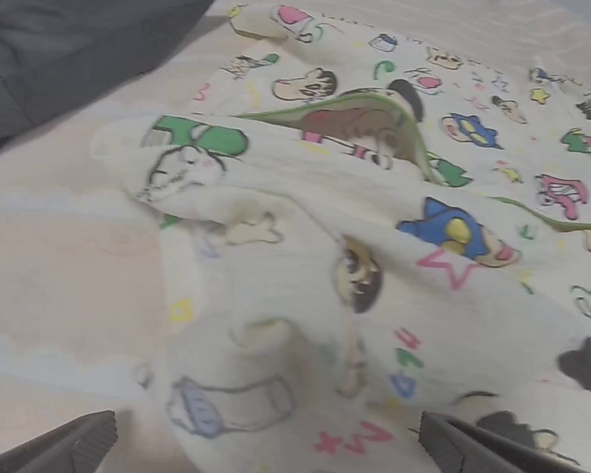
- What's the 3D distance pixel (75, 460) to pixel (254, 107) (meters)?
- 0.193 m
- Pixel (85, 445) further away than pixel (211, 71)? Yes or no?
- no
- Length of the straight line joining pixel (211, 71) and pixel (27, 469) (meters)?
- 0.245 m
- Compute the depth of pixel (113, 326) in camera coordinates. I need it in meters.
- 0.106 m
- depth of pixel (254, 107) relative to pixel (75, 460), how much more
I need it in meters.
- 0.133 m
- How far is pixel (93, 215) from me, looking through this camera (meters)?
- 0.132 m
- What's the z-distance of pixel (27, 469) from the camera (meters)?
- 0.043 m
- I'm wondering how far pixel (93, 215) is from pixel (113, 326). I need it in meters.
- 0.057 m
